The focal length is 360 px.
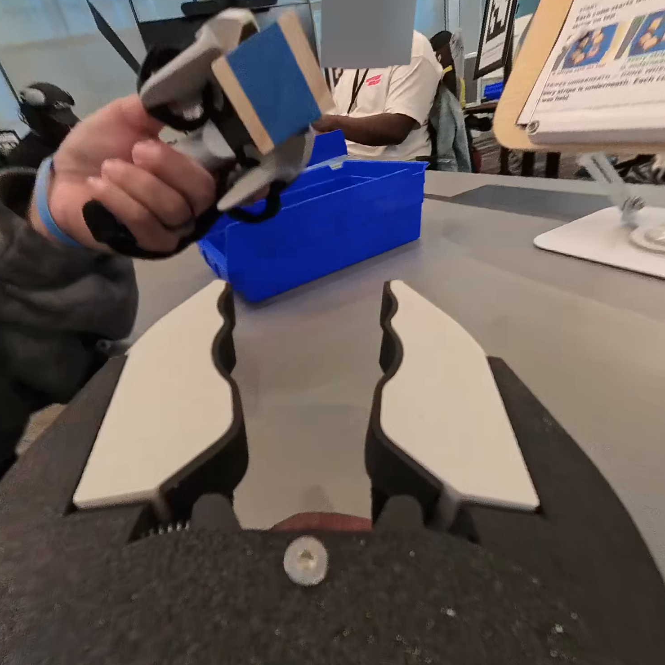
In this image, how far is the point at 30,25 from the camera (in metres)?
3.442

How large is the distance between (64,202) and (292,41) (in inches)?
7.40

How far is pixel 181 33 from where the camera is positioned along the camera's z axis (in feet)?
9.915

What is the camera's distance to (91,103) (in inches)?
153.48

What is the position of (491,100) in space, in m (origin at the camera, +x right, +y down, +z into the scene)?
(1.136, -1.695, 2.571)

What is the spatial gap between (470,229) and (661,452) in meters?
0.383

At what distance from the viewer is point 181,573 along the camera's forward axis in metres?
0.049

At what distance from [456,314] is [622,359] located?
0.403ft

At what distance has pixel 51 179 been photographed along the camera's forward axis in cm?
23.2

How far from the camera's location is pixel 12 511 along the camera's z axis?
0.057 metres

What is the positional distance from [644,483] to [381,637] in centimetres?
21.0

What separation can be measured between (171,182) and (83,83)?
5339 millimetres

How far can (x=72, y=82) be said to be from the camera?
12.363ft

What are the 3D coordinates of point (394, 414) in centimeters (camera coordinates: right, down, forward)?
(1.3, 1.6, 7.8)

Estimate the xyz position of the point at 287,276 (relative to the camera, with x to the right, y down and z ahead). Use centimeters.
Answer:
(-5.8, -7.4, 44.1)

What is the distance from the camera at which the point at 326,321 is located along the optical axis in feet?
1.226

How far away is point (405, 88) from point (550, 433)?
1.432 meters

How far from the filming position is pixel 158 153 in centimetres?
20.3
